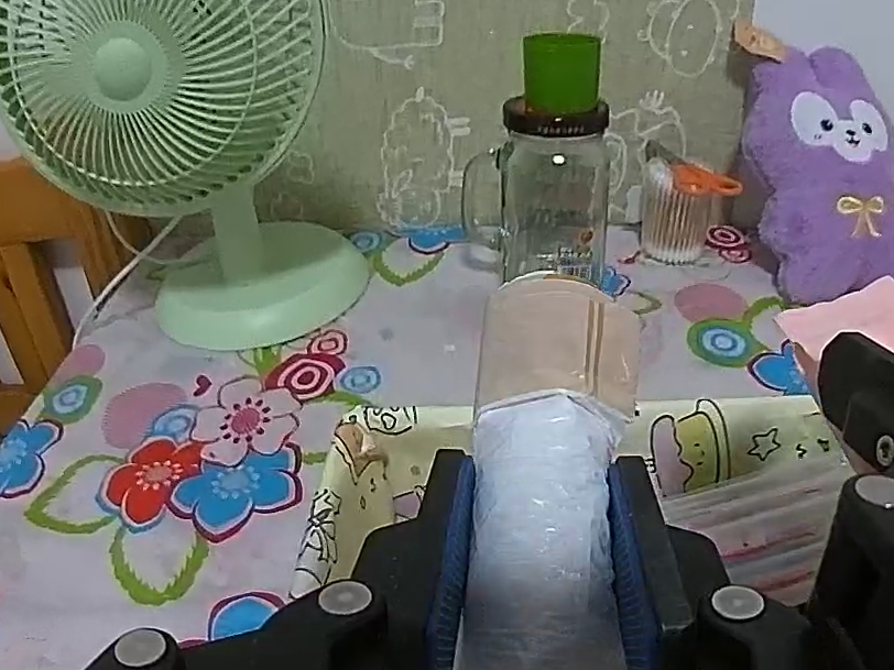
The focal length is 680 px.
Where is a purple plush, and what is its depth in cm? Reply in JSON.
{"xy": [821, 144], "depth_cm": 47.6}
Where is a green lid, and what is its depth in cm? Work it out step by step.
Pixel: (558, 61)
Endpoints: (524, 74), (599, 74)
Apparent span = 599 - 524 = 75 px
Physical span ≈ 4.8 cm
Depth = focal length × physical span / apparent span = 680 × 4.8 / 75 = 43.5 cm
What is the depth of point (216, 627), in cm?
25.0
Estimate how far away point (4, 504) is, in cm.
29.0
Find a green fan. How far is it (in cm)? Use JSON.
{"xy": [154, 6], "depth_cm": 27.9}
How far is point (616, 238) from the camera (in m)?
0.579
